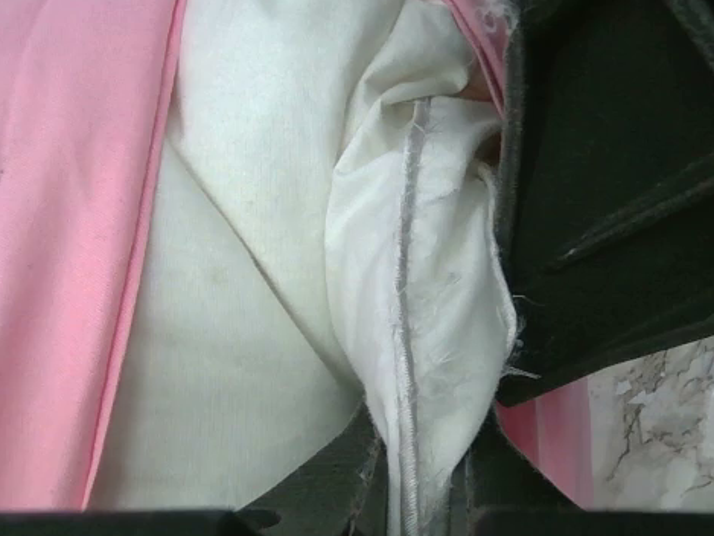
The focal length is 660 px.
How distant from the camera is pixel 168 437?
12.4 cm

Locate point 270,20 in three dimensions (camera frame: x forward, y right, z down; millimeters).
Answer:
(116, -14, -41)

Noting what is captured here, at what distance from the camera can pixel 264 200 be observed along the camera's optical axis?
0.369 ft

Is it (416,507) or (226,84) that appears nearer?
(416,507)

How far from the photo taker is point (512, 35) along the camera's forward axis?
4.03 inches

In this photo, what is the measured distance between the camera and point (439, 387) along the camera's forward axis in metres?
0.10

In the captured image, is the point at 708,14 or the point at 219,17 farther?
the point at 219,17

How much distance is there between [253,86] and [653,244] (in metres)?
0.07

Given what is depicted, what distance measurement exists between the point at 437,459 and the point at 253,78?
6.8 centimetres

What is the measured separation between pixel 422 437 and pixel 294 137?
0.169 feet

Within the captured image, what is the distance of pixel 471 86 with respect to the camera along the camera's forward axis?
102mm

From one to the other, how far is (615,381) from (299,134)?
0.833 ft

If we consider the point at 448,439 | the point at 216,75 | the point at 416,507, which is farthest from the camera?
the point at 216,75

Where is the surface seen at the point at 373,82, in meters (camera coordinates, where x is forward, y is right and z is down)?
(0.105, 0.003, -0.029)

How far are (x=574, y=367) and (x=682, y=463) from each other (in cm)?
21.2

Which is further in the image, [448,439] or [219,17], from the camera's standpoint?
[219,17]

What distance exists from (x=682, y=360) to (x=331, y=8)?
0.27 meters

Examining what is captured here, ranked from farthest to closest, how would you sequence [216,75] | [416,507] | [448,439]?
[216,75], [448,439], [416,507]

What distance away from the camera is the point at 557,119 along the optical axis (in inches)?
4.46

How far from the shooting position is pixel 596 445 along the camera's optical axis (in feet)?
1.00

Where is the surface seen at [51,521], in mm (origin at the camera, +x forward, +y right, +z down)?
(36, -16, 13)

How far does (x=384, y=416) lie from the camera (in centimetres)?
10.3

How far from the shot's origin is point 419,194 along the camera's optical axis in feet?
0.29
